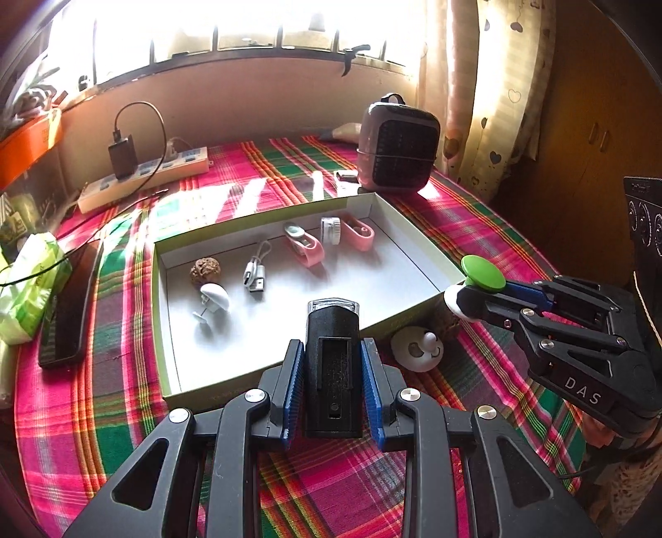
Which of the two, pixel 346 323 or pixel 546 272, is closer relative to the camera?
pixel 346 323

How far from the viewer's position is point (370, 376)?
9.0cm

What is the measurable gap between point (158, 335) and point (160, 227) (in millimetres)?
179

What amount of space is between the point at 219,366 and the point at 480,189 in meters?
1.035

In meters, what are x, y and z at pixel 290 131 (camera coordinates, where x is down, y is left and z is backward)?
(-0.356, 0.095, -0.526)

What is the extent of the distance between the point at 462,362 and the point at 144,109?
662 millimetres

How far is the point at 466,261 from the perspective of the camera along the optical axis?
140 mm

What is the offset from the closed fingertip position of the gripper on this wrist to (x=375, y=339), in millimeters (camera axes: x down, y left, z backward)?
(7, -32, -47)

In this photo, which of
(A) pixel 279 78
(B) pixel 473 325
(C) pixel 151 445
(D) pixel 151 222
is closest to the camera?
(C) pixel 151 445

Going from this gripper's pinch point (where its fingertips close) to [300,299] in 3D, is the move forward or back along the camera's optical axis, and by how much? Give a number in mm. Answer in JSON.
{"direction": "forward", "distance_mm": 79}

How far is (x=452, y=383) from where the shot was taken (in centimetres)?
17.3

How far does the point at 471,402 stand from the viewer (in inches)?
6.39

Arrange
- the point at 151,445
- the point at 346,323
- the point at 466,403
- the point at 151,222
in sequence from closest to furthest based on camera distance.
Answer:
the point at 151,445 → the point at 346,323 → the point at 466,403 → the point at 151,222

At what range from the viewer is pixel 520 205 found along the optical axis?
79.8 centimetres

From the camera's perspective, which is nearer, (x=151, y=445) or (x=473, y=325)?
(x=151, y=445)

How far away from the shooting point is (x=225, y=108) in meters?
0.420

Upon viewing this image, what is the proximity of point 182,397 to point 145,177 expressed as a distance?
1.194ft

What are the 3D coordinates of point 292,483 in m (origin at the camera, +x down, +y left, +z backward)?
(0.122, 0.023, -0.117)

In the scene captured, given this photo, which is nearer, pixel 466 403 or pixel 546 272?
pixel 466 403

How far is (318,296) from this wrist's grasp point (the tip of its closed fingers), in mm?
86

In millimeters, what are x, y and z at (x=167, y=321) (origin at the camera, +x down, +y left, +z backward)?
(32, 129, -171)

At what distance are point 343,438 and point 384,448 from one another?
32mm

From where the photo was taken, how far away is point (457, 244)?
0.296 m

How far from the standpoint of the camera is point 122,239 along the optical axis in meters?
0.233

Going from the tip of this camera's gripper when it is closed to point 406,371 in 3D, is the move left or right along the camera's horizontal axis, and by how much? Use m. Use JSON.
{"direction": "right", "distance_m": 0.057}

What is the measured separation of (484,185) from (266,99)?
2.706 ft

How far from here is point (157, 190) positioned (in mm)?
312
